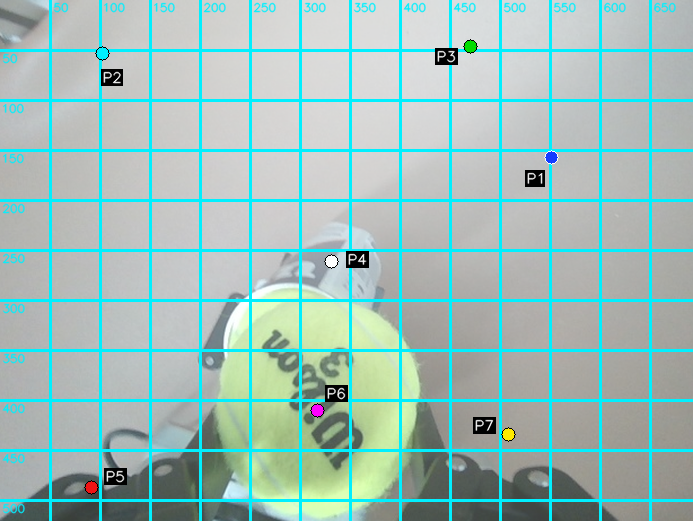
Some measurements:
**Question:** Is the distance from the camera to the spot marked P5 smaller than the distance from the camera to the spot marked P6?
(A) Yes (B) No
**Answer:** A

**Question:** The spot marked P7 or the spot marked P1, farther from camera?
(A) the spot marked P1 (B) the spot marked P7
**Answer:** B

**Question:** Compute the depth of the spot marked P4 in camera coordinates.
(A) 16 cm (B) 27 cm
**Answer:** B

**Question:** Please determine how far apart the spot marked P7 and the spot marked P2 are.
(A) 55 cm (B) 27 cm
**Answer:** A

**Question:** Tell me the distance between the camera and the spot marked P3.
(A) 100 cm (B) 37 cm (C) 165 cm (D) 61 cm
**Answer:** B

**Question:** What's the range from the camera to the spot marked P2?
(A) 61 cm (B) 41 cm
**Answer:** B

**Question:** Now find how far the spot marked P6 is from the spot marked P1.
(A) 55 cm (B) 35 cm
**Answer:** B

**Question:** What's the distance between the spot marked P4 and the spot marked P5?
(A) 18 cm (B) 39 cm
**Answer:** A

